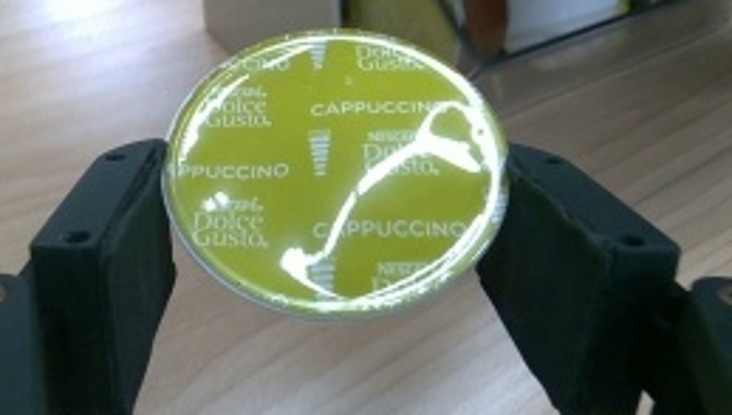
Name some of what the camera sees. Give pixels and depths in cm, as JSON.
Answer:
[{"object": "green-lidded capsule", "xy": [334, 173], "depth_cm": 8.8}]

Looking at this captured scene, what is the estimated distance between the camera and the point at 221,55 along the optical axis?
11.37 inches

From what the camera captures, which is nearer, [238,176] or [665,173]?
[238,176]

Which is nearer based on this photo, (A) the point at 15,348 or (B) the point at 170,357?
(A) the point at 15,348

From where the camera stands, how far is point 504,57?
172mm

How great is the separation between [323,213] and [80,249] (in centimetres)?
3.3

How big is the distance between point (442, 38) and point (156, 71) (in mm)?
156

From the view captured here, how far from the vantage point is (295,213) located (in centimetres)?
8.6

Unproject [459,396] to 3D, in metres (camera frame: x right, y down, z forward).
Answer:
(0.027, 0.056, 0.187)

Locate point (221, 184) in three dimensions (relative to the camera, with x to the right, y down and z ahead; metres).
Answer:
(-0.021, -0.003, 0.086)

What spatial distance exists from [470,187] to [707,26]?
12.01 inches

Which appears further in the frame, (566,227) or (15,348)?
(566,227)

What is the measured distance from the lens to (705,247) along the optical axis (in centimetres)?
24.3

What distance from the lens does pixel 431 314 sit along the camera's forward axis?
205mm

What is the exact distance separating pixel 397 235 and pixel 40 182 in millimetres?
186

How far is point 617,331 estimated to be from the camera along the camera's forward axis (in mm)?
79

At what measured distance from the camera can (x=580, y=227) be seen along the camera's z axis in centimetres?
8.1

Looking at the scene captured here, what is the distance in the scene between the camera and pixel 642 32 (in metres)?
0.271
